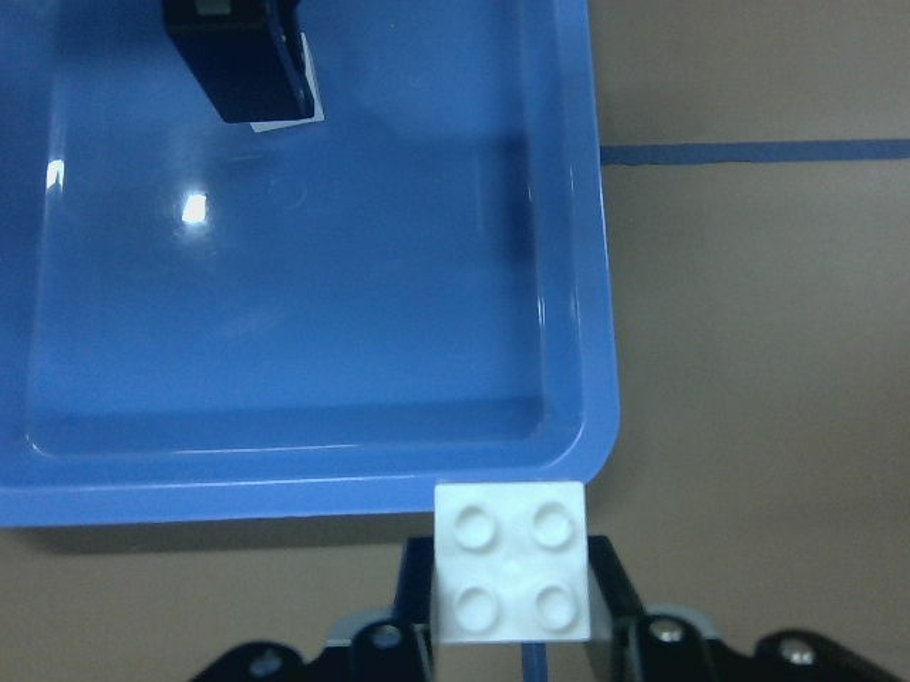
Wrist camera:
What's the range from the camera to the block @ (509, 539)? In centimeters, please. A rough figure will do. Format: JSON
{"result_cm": 14}
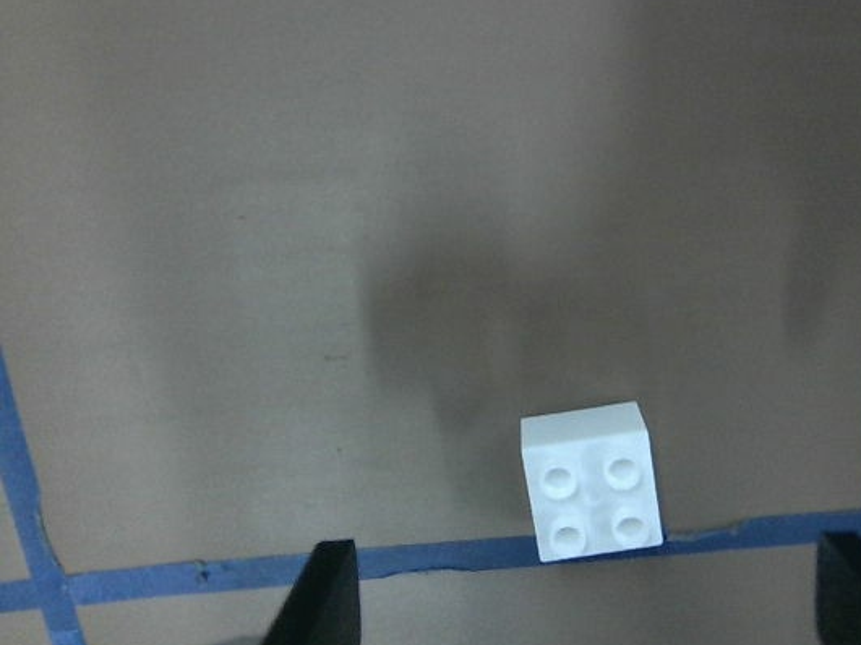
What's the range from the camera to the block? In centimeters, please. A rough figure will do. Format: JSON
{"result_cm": 19}
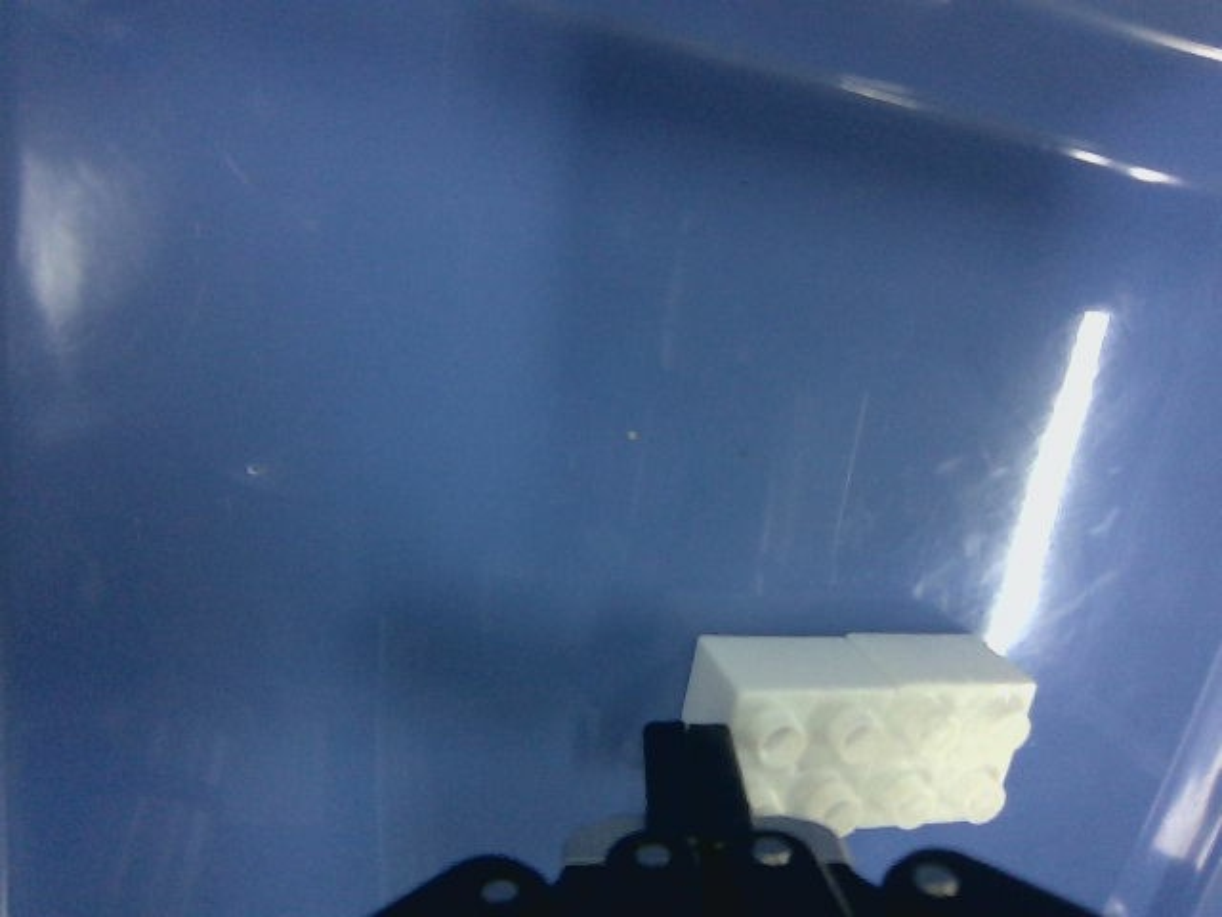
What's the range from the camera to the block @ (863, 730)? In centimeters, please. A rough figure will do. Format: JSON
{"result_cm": 16}
